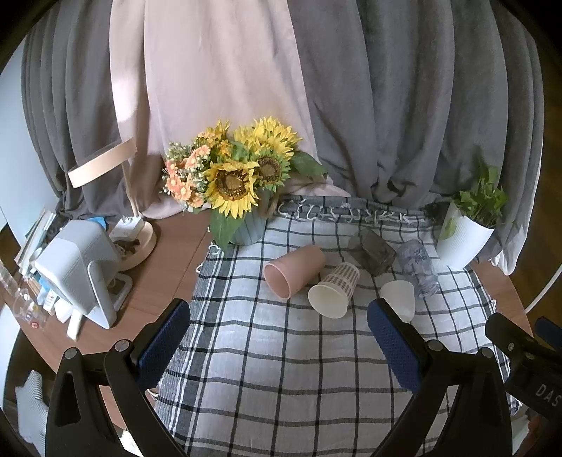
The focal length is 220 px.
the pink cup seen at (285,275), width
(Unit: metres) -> 0.064 meters.
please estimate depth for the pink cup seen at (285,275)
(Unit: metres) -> 0.352 meters.
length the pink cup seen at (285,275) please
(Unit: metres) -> 0.121 meters.
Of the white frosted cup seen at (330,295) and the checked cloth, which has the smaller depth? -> The checked cloth.
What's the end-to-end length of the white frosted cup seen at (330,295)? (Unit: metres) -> 0.100 meters.
